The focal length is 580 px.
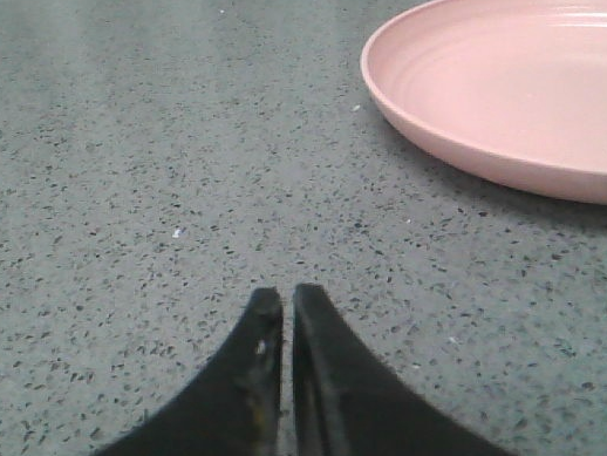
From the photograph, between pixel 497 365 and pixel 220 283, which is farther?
pixel 220 283

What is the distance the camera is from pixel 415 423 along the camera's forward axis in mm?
67

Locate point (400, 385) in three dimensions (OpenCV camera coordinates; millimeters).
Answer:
(13, 21, 79)

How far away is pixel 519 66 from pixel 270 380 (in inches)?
11.00

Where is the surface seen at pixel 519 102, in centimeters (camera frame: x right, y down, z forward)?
(10.3, -6.0, 27.9)

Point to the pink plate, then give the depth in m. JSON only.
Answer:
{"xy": [530, 80], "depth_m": 0.297}

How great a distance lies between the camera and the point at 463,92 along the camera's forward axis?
29.0 cm

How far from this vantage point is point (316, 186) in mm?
237

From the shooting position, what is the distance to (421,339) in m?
0.17

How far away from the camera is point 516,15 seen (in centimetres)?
33.3

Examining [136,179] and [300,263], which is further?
[136,179]

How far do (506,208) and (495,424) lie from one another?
0.303 ft

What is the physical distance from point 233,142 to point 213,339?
0.12 metres

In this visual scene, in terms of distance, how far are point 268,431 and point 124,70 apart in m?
0.33

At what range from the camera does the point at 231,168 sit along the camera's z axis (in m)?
0.25

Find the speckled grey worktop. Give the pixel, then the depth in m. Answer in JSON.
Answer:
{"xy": [120, 168], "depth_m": 0.261}

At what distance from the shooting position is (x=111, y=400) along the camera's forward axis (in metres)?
0.16

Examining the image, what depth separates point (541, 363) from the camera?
0.16 meters

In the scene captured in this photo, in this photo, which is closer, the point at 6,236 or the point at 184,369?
the point at 184,369
